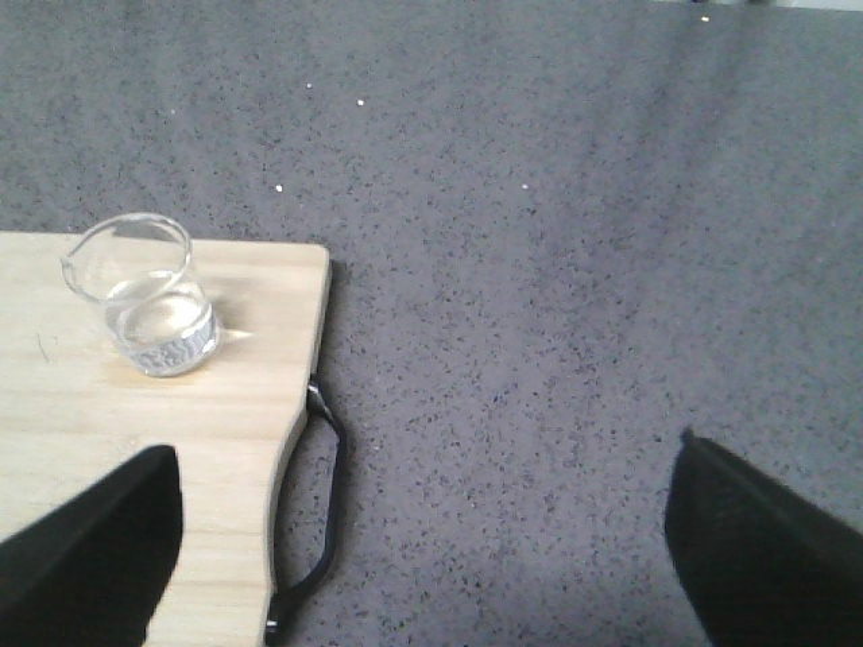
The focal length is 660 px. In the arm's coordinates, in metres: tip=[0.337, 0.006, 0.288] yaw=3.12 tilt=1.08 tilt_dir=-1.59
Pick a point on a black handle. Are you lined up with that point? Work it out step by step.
Black handle: at (286, 600)
Spot straight below the gripper: below the image
Offset right in the image ≈ -0.058 m
Offset up in the image ≈ 0.031 m
Image right, in the arm's axes = (cos(yaw), sin(yaw)) = (cos(3.12), sin(3.12)) = (-1.000, 0.022)
Image up, in the arm's axes = (-sin(yaw), cos(yaw)) = (-0.022, -1.000)
Move = offset right × image right + offset up × image up = -0.058 × (-1.000, 0.022) + 0.031 × (-0.022, -1.000) = (0.057, -0.032) m
New position = tip + move = (0.337, 0.006) + (0.057, -0.032) = (0.394, -0.026) m
Distance to move = √(0.057² + (-0.032)²) = 0.065 m
Lined up (within 0.02 m)? 0.065 ≥ 0.02, so no
